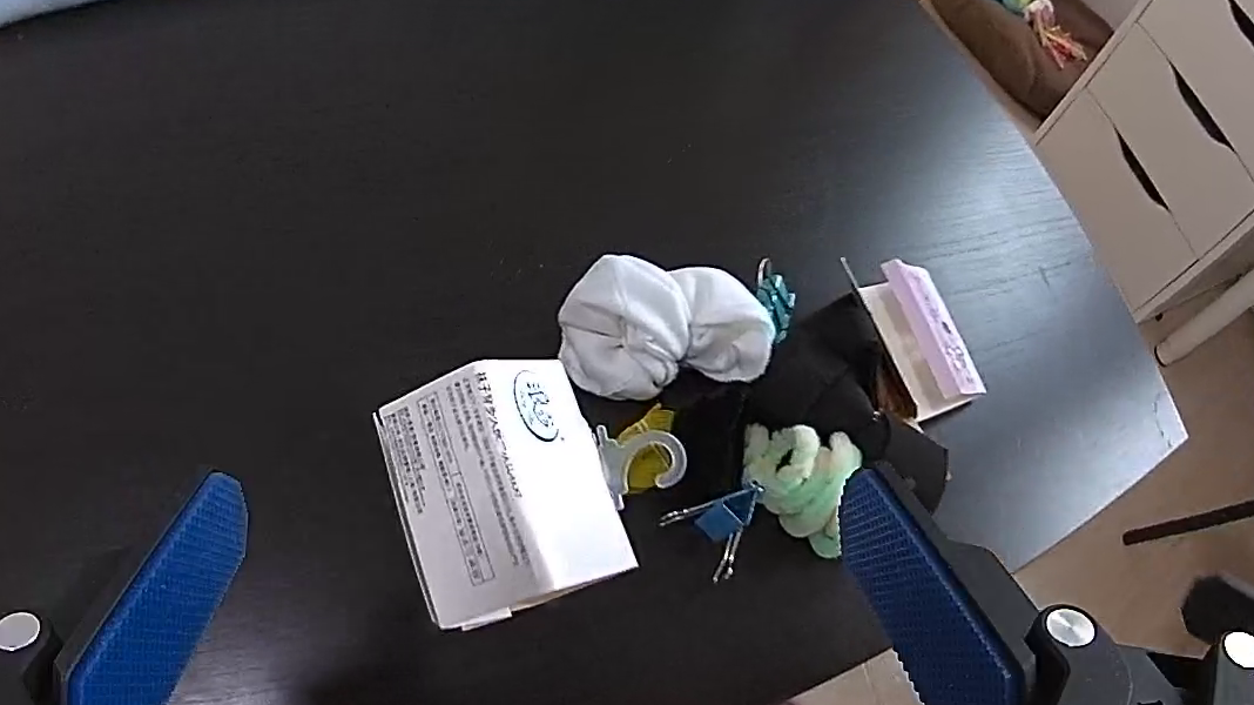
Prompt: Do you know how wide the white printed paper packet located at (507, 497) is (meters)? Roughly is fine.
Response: 0.06m.

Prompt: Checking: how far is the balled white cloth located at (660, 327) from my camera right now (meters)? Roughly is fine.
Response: 0.23m.

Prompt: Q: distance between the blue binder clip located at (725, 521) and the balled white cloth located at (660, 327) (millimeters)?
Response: 65mm.

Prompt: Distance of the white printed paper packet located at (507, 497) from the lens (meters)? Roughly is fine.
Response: 0.17m.

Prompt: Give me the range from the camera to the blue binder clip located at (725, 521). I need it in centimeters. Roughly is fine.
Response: 21cm.

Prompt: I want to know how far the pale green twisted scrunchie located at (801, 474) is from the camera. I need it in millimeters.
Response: 210mm.

